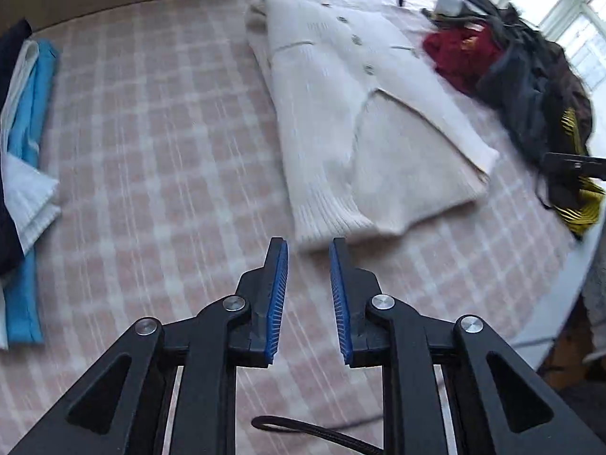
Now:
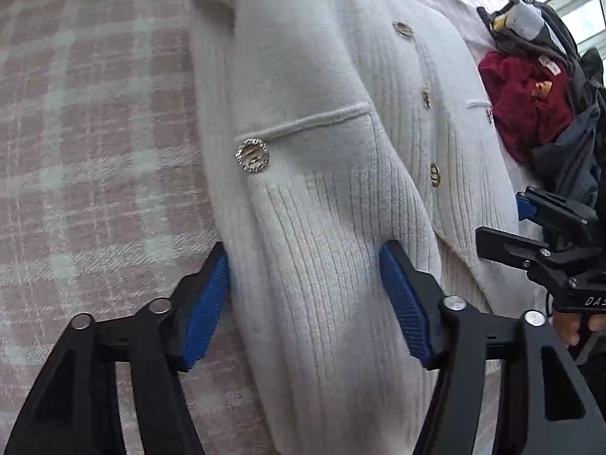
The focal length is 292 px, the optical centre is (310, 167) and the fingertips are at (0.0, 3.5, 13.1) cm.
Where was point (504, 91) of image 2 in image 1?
[441, 52]
